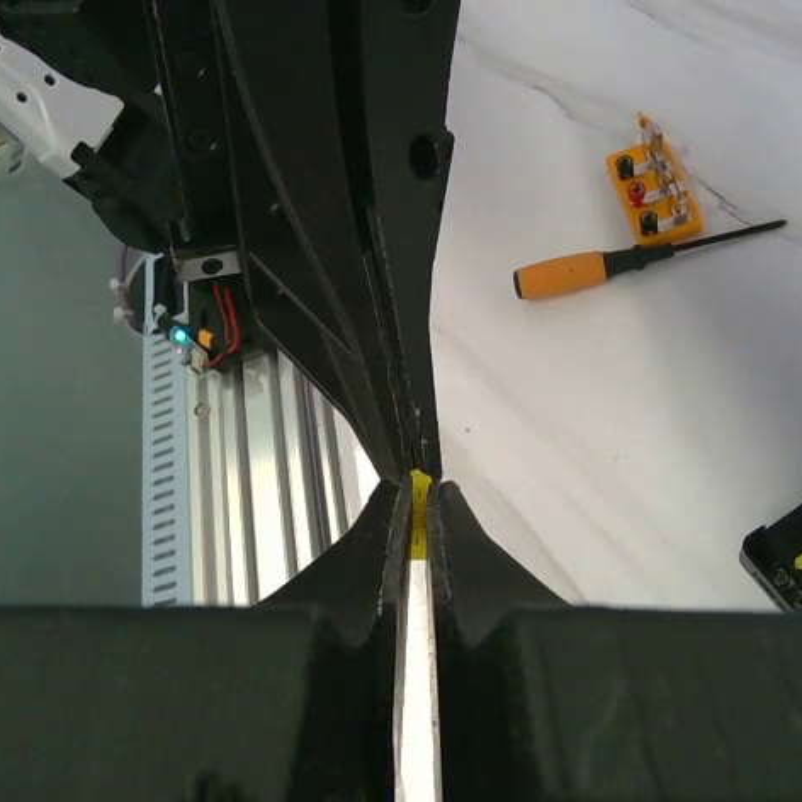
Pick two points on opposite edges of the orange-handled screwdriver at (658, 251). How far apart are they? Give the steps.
Real size ≈ 15.9 cm
Opposite edges: (515, 287), (783, 220)
Size in the image = √((783 - 515)² + (287 - 220)²) = 276 px
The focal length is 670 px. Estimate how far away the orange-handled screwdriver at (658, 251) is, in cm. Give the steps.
Distance from the camera = focal length · real size / size in the image = 670 · 15.9 / 276 = 38.6 cm
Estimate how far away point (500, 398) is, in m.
0.407
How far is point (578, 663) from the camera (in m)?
0.032
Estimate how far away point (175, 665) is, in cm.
3.2
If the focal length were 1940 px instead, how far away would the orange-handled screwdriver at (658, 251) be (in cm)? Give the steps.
Distance from the camera = focal length · real size / size in the image = 1940 · 15.9 / 276 = 111.8 cm
